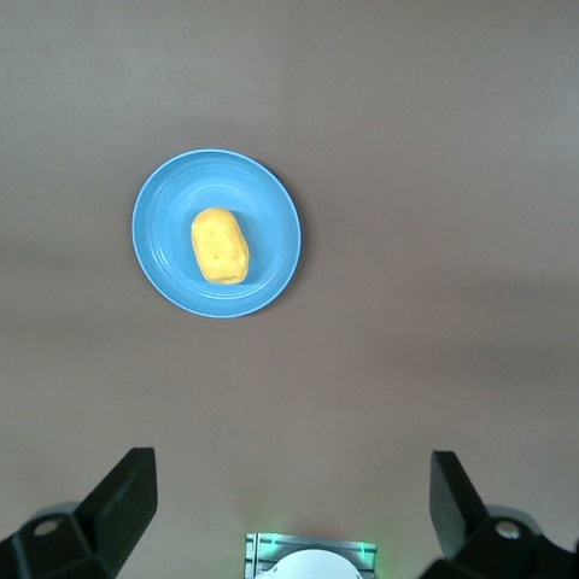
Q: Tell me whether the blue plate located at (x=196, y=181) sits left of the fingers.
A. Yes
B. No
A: A. Yes
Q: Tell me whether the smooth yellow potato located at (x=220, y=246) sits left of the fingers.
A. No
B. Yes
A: B. Yes
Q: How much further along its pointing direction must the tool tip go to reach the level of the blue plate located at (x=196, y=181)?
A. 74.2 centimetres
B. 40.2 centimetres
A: B. 40.2 centimetres
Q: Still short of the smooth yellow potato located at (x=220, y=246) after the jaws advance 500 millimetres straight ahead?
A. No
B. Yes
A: A. No
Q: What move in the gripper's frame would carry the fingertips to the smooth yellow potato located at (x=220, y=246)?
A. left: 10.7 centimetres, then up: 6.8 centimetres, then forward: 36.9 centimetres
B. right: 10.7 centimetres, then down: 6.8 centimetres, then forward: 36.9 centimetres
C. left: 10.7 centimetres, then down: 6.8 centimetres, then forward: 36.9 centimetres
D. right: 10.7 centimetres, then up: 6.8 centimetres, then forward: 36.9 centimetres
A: A. left: 10.7 centimetres, then up: 6.8 centimetres, then forward: 36.9 centimetres
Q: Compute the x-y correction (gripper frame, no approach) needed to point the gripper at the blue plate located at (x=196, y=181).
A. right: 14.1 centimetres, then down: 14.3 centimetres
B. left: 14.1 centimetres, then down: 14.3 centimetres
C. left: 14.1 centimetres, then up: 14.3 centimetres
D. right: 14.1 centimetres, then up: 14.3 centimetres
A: C. left: 14.1 centimetres, then up: 14.3 centimetres
